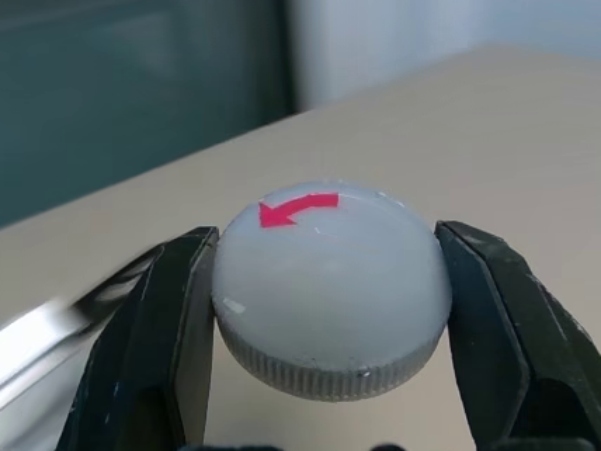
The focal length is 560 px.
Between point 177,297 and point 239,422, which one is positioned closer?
point 177,297

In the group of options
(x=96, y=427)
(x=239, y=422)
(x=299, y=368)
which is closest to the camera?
(x=96, y=427)

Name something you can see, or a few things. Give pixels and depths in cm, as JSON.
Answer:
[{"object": "round grey ribbed cap", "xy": [330, 287], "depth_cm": 11.0}]

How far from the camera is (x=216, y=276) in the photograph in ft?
0.37

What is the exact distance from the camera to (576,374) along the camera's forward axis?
3.18 inches

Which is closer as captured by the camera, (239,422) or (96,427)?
(96,427)

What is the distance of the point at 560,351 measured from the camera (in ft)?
0.28

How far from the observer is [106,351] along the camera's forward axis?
3.35 inches

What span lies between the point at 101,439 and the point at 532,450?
0.05 meters

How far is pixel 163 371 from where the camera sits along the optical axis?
7.9cm

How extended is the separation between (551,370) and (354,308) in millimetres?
37

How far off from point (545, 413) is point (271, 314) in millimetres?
49

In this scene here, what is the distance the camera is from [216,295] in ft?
0.36

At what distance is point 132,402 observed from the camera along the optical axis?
75 millimetres

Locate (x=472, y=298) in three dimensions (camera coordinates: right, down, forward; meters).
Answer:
(0.033, 0.014, 0.108)

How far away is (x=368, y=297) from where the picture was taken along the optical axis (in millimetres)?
109

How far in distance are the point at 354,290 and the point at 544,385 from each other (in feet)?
0.13

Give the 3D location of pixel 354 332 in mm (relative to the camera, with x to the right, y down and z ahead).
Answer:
(10, 20, 105)
